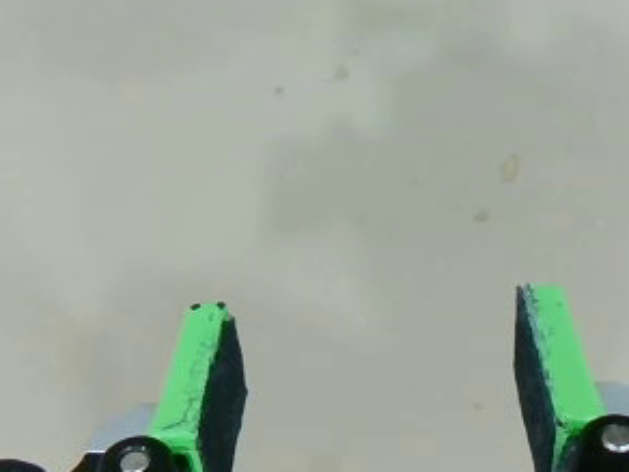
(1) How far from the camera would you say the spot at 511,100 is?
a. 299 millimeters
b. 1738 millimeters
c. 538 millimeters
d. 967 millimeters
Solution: a.
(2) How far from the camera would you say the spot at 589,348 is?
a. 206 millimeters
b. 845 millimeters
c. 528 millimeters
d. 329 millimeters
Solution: d.
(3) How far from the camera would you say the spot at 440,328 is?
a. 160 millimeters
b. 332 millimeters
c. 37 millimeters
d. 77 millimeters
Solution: b.
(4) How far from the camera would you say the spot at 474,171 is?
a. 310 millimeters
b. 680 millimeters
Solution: a.
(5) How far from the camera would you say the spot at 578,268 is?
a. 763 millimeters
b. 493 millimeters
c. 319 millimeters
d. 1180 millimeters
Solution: c.
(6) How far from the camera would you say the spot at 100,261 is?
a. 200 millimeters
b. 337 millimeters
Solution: b.
